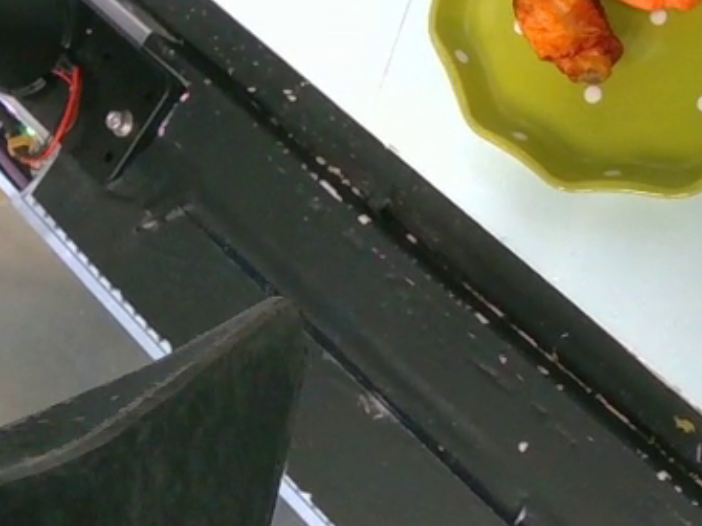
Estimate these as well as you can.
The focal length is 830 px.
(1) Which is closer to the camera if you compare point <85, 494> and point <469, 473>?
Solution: Point <85, 494> is closest.
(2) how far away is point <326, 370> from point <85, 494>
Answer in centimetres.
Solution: Around 31.6 centimeters, point to point.
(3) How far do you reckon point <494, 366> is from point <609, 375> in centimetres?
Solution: Straight line: 5.0 centimeters.
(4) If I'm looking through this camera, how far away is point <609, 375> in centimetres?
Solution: The camera is 34.5 centimeters from point <609, 375>.
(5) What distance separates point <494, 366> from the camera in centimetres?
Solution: 36.1 centimeters.
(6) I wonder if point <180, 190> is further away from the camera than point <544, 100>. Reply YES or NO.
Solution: YES
